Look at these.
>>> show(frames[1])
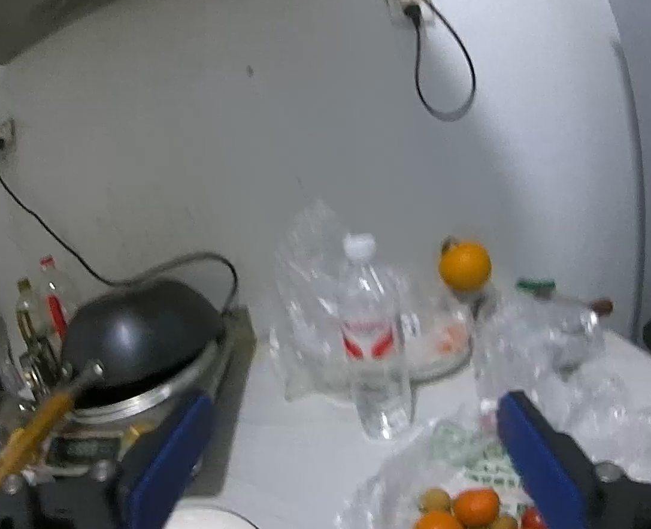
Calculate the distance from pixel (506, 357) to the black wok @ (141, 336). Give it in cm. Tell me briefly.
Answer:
45.8 centimeters
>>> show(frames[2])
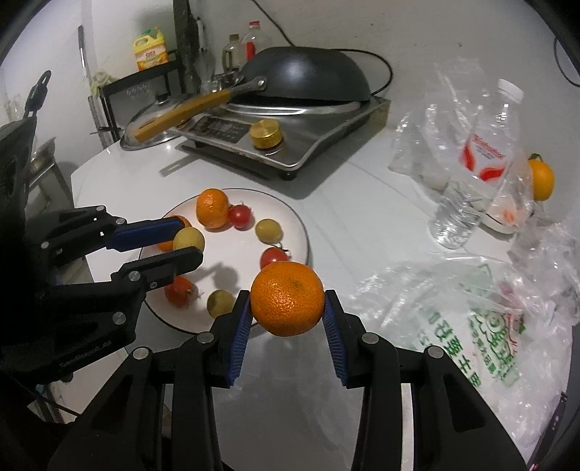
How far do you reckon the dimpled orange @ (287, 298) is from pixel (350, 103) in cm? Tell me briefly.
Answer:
Somewhere around 37.8 centimeters.
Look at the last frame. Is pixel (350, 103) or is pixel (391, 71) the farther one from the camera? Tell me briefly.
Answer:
pixel (391, 71)
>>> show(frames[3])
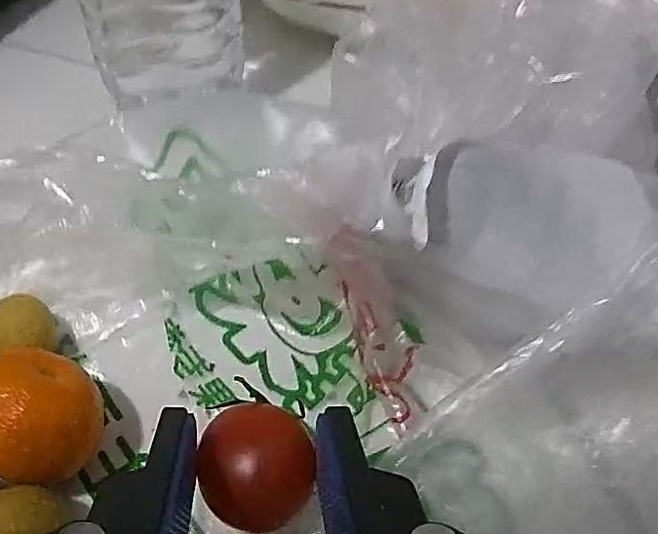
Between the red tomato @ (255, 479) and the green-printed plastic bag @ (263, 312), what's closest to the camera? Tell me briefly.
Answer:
Should be the red tomato.
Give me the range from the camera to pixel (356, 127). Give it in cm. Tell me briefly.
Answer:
15.8 centimeters, roughly.
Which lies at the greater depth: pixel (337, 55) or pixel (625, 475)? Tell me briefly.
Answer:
That's pixel (337, 55).
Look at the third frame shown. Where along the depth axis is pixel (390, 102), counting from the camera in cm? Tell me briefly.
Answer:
Roughly 15.9 centimeters.
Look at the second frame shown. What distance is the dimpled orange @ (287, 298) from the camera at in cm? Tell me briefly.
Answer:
About 9.9 centimeters from the camera.
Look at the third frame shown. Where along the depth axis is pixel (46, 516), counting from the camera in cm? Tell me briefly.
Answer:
About 12.7 centimeters from the camera.
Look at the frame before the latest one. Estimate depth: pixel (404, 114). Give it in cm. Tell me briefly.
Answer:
The depth is 46.2 centimeters.
